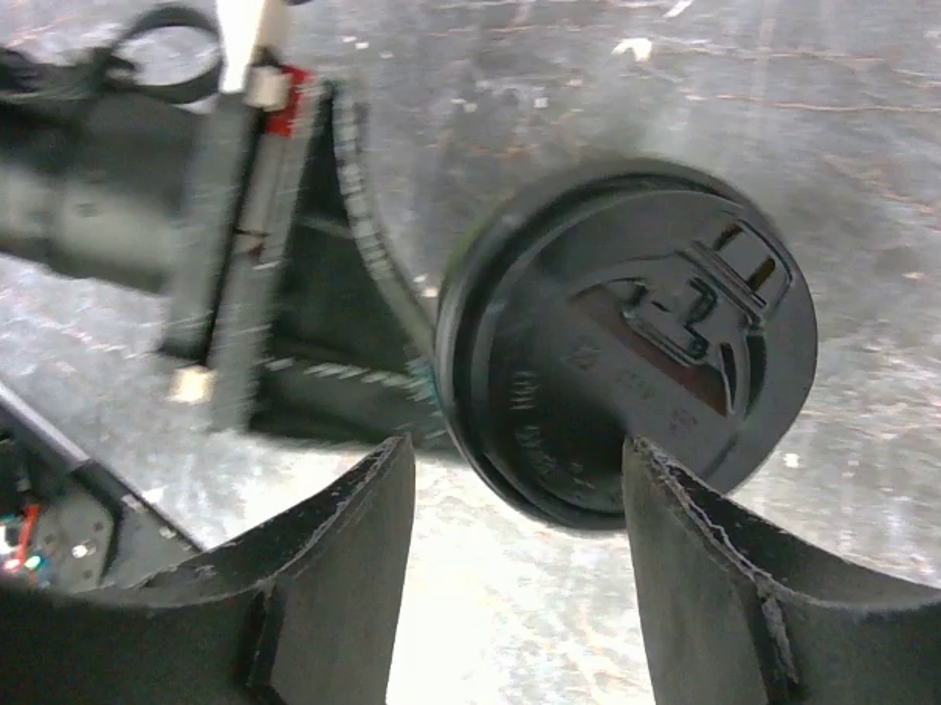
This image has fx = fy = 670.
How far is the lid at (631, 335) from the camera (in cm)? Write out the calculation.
Actual span ≈ 8.5 cm
Opposite edges: (442, 400), (802, 277)
Span in the image = √((802 - 442)² + (400 - 277)²) = 380 px
Depth = focal length × actual span / span in the image = 670 × 8.5 / 380 = 15.0 cm
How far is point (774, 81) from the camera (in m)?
0.225
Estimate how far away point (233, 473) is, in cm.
37.0
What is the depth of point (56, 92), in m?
0.173
